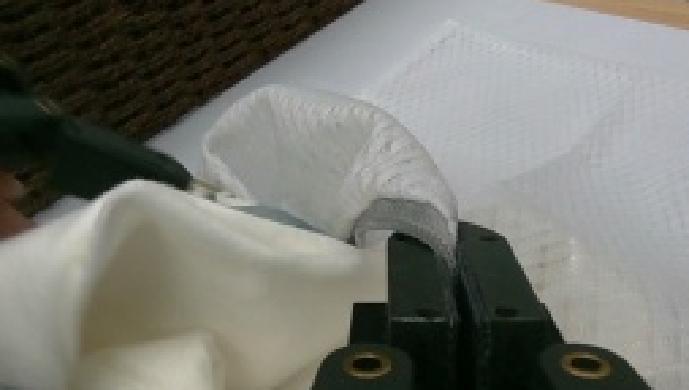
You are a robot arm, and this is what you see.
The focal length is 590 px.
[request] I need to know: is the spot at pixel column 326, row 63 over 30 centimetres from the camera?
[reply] Yep
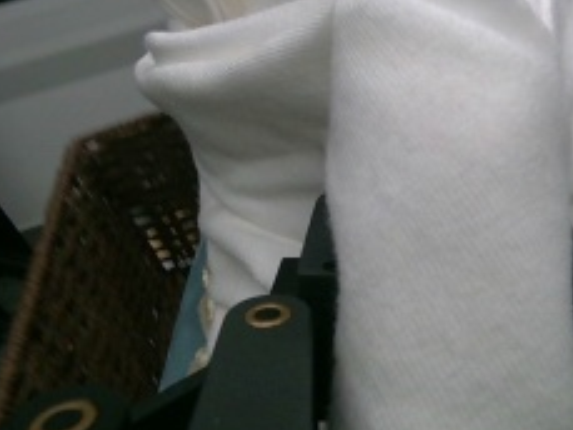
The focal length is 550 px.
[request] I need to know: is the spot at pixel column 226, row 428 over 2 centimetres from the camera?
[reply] Yep
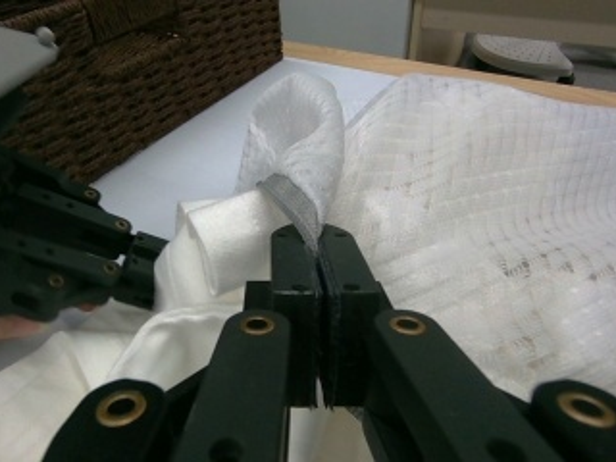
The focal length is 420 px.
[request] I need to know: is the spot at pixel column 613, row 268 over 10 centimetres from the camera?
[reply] Yep
